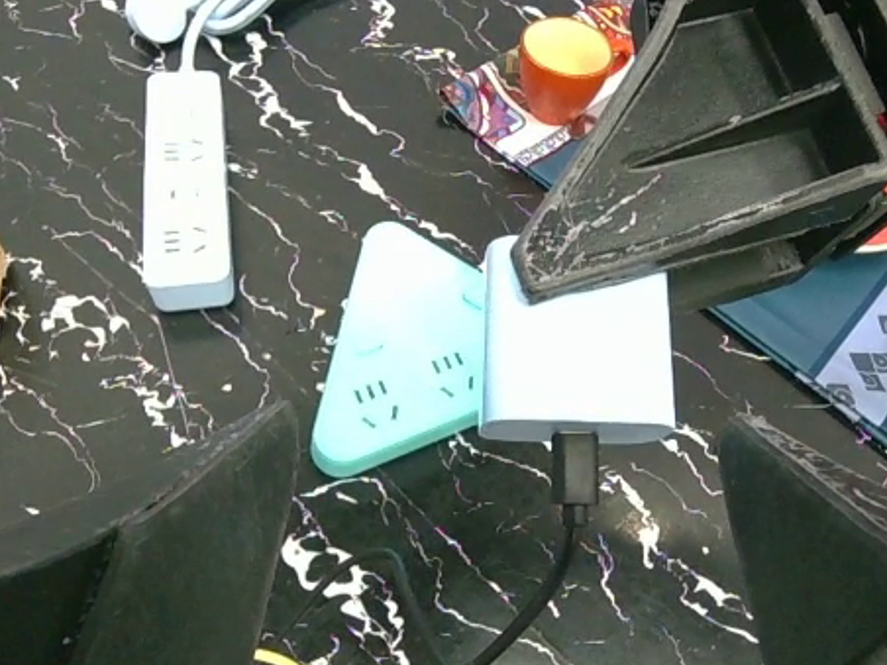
If I flick the white power strip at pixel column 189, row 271 sideways toward whichever left-or-right border of the image is closest, does it go left or right?
a: left b: right
a
If the robot collected items in top-down order as shown in the photo, which of the teal triangular socket block at pixel column 403, row 389 or the white power strip would be collected later?
a: the teal triangular socket block b: the white power strip
a
If the white power strip and the teal triangular socket block at pixel column 403, row 389 were accidentally swapped, on which side of the white power strip would the teal triangular socket block at pixel column 403, row 389 then be, left or right?
a: left b: right
a
